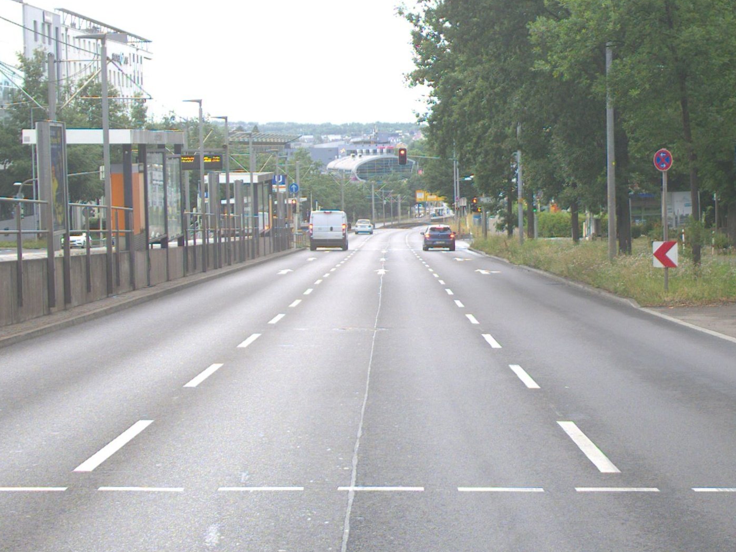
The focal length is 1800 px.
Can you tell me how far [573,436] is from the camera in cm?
1349

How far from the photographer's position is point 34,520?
9.67 metres

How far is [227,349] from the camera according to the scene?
2297 cm

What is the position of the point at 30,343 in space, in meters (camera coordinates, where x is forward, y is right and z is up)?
(23.80, -4.44, -0.88)

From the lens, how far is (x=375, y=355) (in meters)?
21.8

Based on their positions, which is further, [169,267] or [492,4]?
[492,4]

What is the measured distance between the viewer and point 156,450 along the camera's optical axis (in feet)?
40.9

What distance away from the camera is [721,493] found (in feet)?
34.7

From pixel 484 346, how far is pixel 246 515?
1419 centimetres

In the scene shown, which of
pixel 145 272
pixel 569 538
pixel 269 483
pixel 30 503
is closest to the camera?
pixel 569 538

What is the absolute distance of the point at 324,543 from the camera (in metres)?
8.88

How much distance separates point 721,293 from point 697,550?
86.6ft

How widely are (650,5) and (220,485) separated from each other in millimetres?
25783

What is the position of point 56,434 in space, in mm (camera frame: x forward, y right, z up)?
(13495, -2320, -1174)

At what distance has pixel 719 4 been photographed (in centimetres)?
3671

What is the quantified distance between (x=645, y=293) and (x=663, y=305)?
1.87 meters

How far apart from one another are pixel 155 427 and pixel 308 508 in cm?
410

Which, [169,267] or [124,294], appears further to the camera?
[169,267]

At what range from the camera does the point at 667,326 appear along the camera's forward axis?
28.0 meters

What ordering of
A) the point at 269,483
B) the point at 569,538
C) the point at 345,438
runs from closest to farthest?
the point at 569,538 → the point at 269,483 → the point at 345,438

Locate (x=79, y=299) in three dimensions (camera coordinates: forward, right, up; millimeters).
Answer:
(30819, -4919, -393)

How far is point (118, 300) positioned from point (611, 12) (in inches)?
439

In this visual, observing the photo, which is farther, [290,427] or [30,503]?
[290,427]
